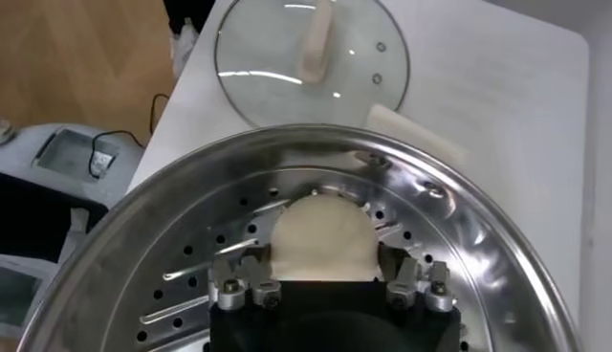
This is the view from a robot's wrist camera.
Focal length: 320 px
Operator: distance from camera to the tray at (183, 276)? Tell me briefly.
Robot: Around 229 mm.
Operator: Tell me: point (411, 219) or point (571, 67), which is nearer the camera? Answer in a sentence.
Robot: That's point (411, 219).
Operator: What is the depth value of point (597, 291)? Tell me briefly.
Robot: Roughly 411 mm.
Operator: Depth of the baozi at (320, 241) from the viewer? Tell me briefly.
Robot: About 233 mm.
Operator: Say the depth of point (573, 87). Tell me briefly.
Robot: Somewhere near 509 mm.
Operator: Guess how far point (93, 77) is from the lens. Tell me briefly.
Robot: Estimated at 1220 mm.
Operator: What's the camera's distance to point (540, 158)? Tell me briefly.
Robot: Close to 467 mm.
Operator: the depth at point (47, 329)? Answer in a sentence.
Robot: Its depth is about 157 mm.
